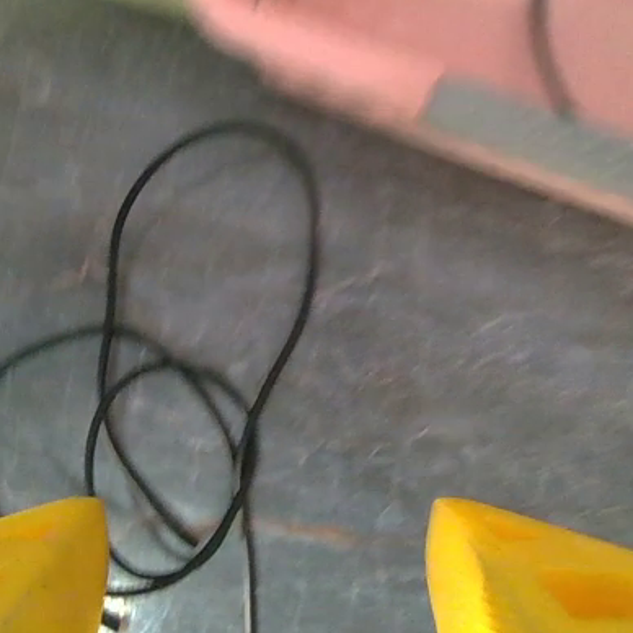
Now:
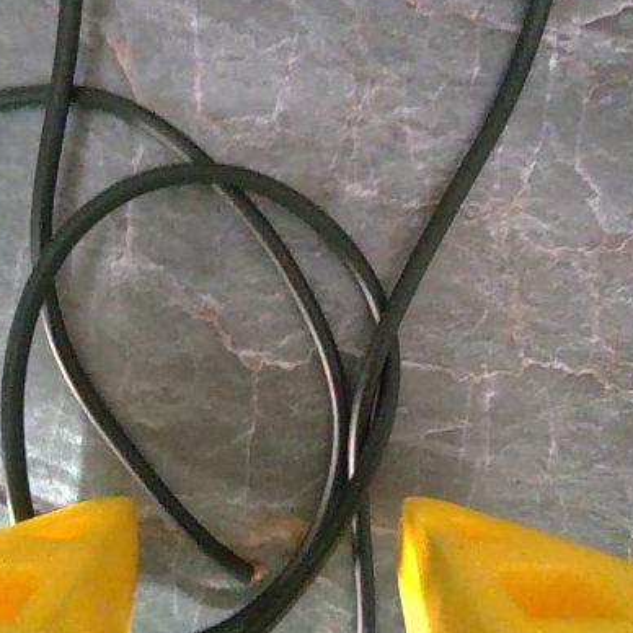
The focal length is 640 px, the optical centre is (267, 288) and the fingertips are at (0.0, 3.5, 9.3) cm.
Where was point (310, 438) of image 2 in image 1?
[221, 477]
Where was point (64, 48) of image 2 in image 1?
[110, 305]
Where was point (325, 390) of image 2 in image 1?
[227, 455]
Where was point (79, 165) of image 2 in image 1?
[116, 360]
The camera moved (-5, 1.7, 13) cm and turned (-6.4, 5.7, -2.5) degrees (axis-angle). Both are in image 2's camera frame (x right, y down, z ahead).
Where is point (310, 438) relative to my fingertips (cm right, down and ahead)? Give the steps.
Match in image 1: (221, 477)
Lens distortion: small
Corrected for the turn = (221, 477) rotated by (6.4, -5.7, 2.5) degrees = (152, 400)
Shift in x = 152 − 310 = -158 px
Pixels from centre = 152 − 267 = -115 px
Depth = (focal length × move right − pixels from centre × move ahead) ÷ shift = (640 × (-5) − (-115) × 13) ÷ (-158) = (-3200 − (-1495)) ÷ (-158) = -1705 ÷ (-158) = 10.8 cm
Right of the camera = (x − centre x) × depth ÷ focal length = (310 − 267) × 10.8 ÷ 640 = 0.7 cm
Down from the camera = (y − centre y) × depth ÷ focal length = (438 − 288) × 10.8 ÷ 640 = 2.5 cm
From the fingertips = (right, down, depth) − fingertips = (0.7, 2.5, 10.8) − (0.0, 3.5, 9.3) = (0.7, -1.0, 1.5) cm
Between the fingers? no
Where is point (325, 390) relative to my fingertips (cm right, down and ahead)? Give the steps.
Match in image 1: (227, 455)
Lens distortion: small
Corrected for the turn = (227, 455) rotated by (6.4, -5.7, 2.5) degrees = (158, 379)
Shift in x = 158 − 325 = -167 px
Pixels from centre = 158 − 267 = -109 px
Depth = (focal length × move right − pixels from centre × move ahead) ÷ shift = (640 × (-5) − (-109) × 13) ÷ (-167) = (-3200 − (-1417)) ÷ (-167) = -1783 ÷ (-167) = 10.7 cm
Right of the camera = (x − centre x) × depth ÷ focal length = (325 − 267) × 10.7 ÷ 640 = 1.0 cm
Down from the camera = (y − centre y) × depth ÷ focal length = (390 − 288) × 10.7 ÷ 640 = 1.7 cm
From the fingertips = (right, down, depth) − fingertips = (1.0, 1.7, 10.7) − (0.0, 3.5, 9.3) = (1.0, -1.8, 1.4) cm
Between the fingers? no
